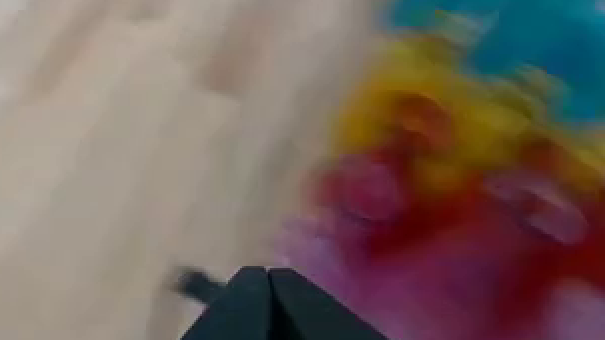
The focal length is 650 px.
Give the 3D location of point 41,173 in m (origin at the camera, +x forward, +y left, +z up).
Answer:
(0.436, 0.184, -0.002)

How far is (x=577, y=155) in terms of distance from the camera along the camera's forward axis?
0.377m

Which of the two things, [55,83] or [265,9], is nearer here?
[55,83]

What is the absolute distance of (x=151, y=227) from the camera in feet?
1.431

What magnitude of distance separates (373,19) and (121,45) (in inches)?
9.57

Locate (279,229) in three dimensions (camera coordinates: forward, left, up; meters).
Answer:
(0.464, 0.018, -0.042)

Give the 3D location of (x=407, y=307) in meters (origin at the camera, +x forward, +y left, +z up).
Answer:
(0.344, -0.053, -0.071)

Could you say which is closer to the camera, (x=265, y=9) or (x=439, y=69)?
(x=439, y=69)

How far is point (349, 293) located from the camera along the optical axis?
1.148ft

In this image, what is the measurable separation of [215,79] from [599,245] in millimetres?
317

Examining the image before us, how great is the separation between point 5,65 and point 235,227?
0.222m

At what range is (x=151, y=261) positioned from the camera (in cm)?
42.1

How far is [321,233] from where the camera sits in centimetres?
32.1

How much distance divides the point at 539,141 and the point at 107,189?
278 mm

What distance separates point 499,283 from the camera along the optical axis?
0.329 meters

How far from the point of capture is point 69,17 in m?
0.528

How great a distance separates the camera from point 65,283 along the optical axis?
395 millimetres

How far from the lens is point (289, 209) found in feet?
1.563

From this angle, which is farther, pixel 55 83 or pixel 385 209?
pixel 55 83

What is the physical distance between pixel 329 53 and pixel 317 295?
509 millimetres

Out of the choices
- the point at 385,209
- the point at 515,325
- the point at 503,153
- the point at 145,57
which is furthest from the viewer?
the point at 145,57

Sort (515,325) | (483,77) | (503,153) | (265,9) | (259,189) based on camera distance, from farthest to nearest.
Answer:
(265,9) > (259,189) > (483,77) > (503,153) > (515,325)

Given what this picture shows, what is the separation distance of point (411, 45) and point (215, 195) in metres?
0.171
